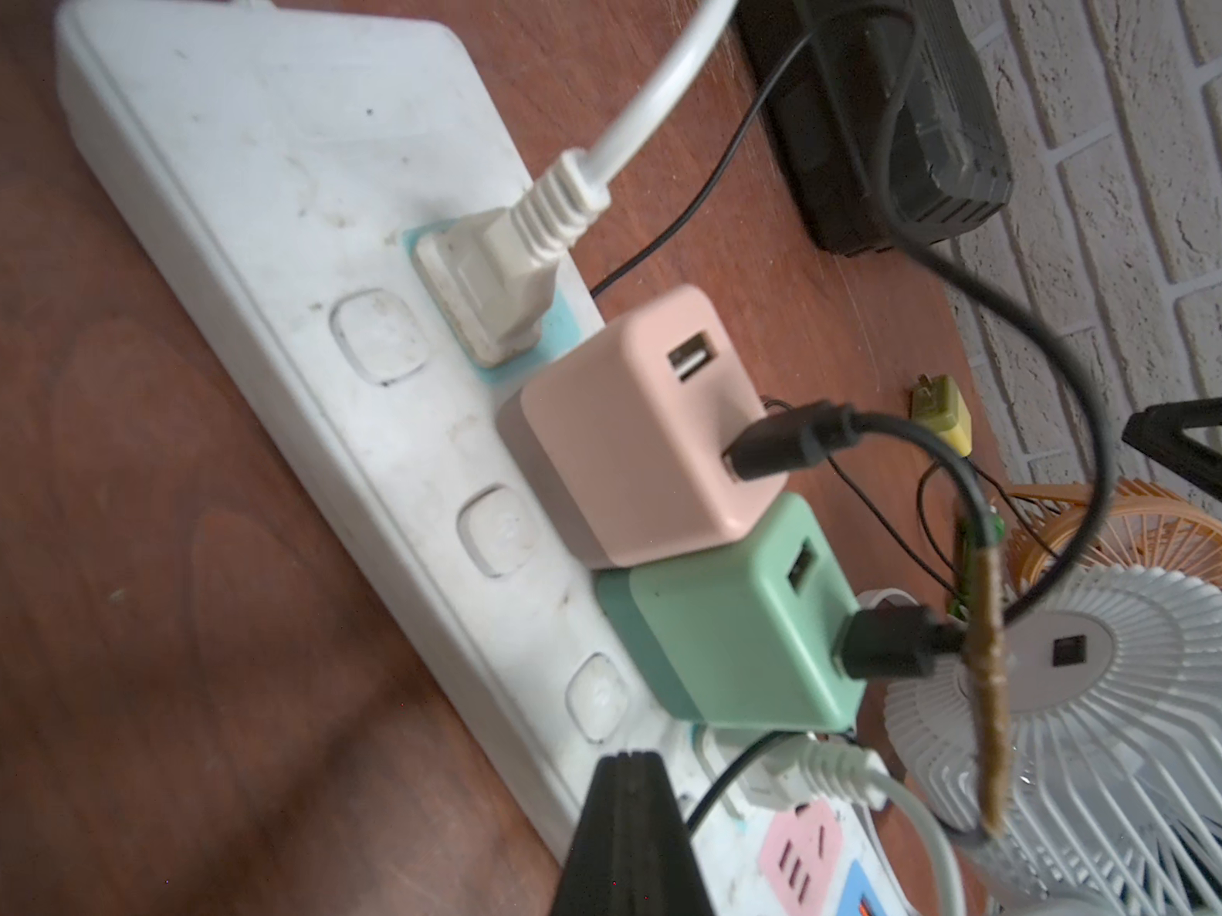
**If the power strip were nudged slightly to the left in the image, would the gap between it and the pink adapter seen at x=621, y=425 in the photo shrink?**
no

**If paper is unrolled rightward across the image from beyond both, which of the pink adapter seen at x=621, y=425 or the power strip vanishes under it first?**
the power strip

